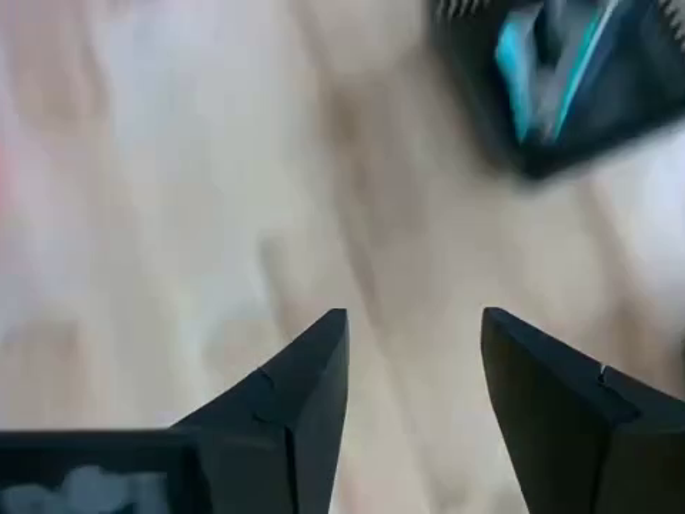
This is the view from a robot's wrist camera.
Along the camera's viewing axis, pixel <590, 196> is 23.1 centimetres out.
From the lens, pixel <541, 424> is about 7.3 centimetres away.
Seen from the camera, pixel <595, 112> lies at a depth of 23.1 centimetres.
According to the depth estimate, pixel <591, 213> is 23.0 centimetres from the camera.
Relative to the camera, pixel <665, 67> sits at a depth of 23.3 centimetres.
